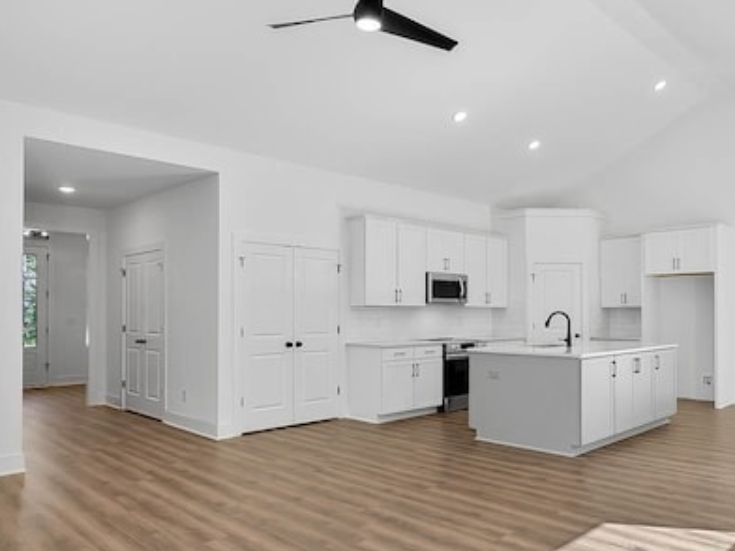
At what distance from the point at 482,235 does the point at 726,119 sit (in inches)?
141

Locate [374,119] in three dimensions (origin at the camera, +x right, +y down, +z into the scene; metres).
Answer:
(0.10, -1.61, 6.56)

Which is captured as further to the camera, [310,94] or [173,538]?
[310,94]

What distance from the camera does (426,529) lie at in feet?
11.3

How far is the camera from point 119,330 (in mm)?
8657

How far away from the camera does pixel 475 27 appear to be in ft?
17.9

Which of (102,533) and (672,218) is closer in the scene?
(102,533)

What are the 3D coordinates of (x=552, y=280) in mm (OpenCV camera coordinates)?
(2695, 65, 8772)

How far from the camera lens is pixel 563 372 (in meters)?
5.07

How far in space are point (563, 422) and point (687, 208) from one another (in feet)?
15.3

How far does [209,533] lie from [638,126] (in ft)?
23.9

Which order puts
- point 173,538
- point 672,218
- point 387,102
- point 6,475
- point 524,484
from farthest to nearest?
point 672,218 → point 387,102 → point 6,475 → point 524,484 → point 173,538

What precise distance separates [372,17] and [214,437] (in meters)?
4.52

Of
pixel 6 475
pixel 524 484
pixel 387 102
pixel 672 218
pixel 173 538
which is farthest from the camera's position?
pixel 672 218

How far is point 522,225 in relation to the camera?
9.00 metres

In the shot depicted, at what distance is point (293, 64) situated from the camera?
18.0 feet

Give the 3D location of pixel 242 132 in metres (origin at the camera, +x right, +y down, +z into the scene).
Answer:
(-1.18, -1.39, 6.39)

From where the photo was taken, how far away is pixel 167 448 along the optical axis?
5.96 meters

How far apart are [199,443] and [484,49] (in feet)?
15.1

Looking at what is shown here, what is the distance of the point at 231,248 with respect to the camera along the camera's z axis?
21.7 feet

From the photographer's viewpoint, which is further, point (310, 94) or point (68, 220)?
point (68, 220)

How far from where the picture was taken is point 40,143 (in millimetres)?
5689

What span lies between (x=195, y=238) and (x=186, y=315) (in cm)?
84
